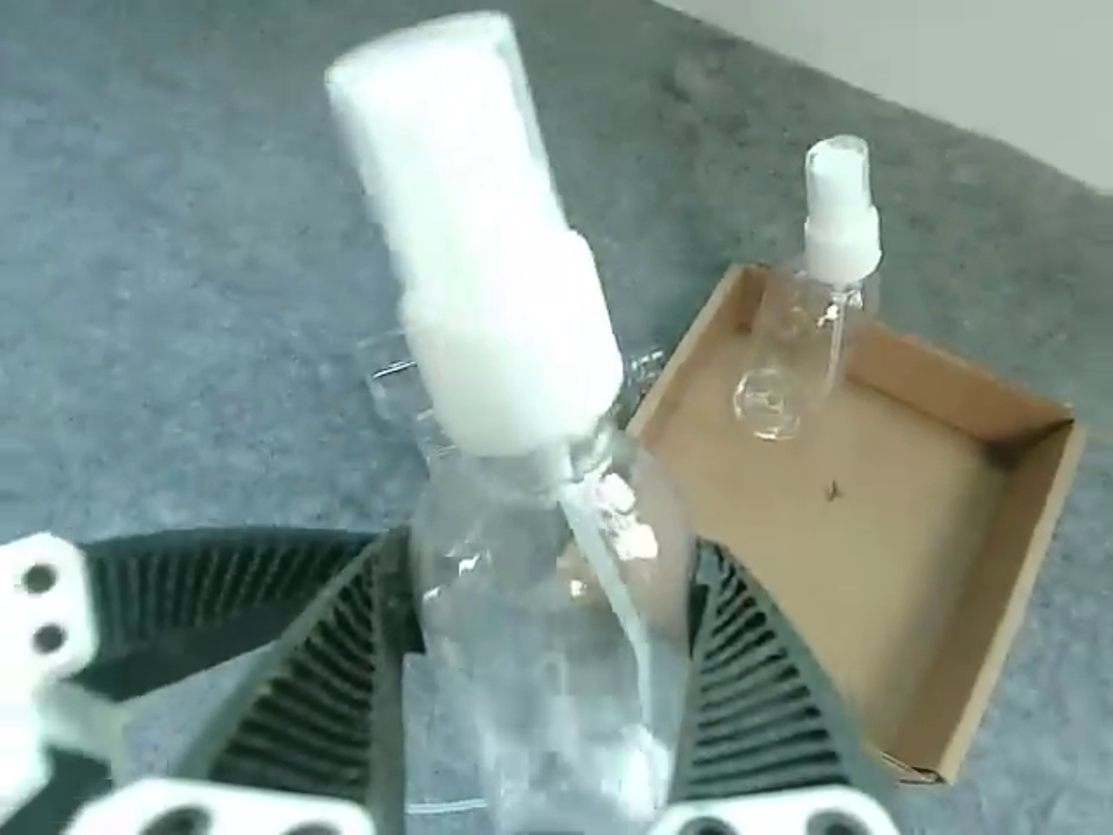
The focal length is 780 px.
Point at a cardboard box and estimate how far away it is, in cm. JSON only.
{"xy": [894, 526], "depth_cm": 32.9}
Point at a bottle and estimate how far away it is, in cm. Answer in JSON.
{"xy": [818, 303], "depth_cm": 27.4}
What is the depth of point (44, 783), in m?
0.108
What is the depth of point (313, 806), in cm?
7.3
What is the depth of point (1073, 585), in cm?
31.8
